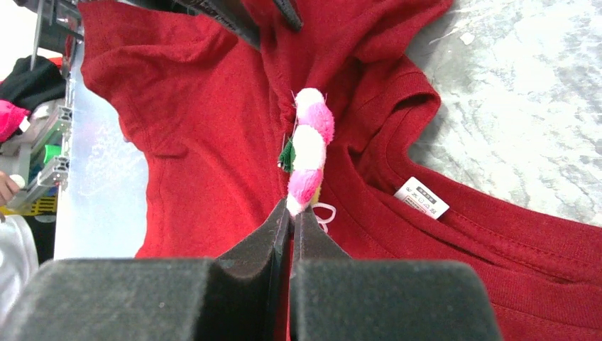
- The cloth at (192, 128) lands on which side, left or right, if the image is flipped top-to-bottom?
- left
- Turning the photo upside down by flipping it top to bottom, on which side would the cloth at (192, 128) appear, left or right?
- left
